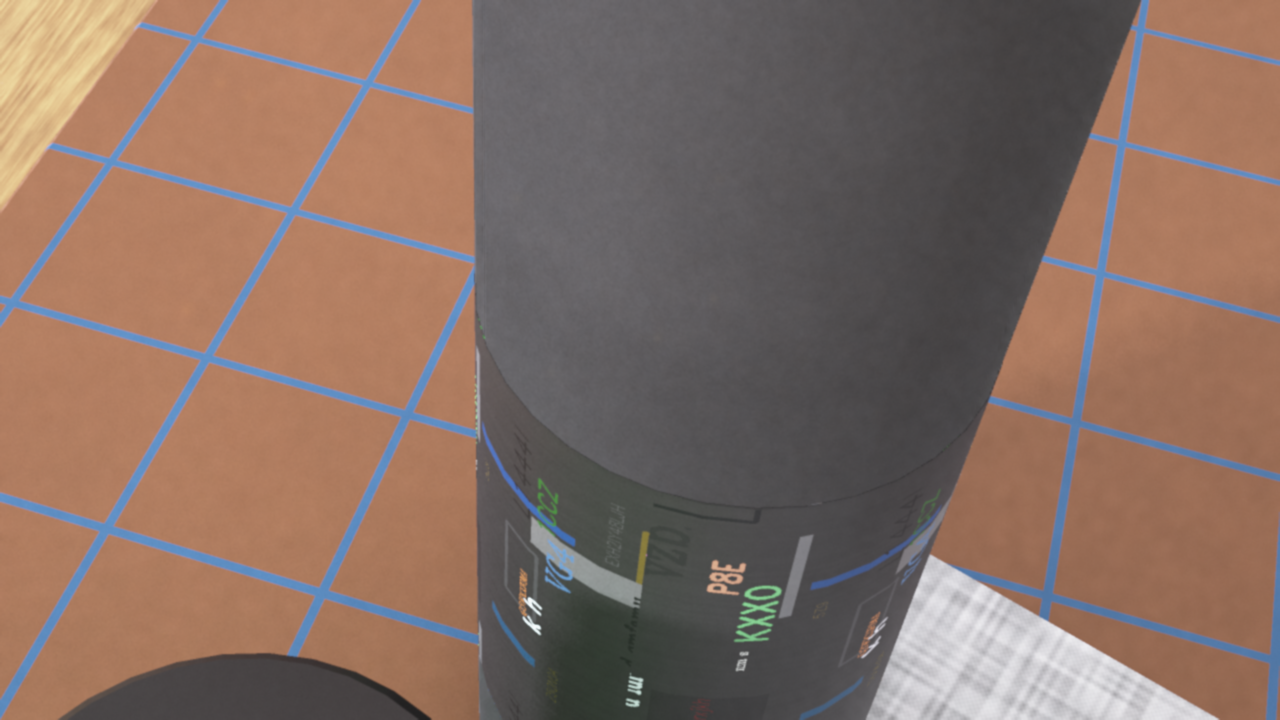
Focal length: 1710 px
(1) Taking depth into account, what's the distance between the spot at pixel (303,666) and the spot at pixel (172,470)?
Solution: 8 in
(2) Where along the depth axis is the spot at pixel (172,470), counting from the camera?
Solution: 17 in
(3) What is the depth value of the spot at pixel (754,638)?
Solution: 11 in
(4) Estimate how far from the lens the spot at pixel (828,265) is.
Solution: 8 in
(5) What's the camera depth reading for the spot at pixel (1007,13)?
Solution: 8 in
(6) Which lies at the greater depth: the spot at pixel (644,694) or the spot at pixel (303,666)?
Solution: The spot at pixel (644,694)
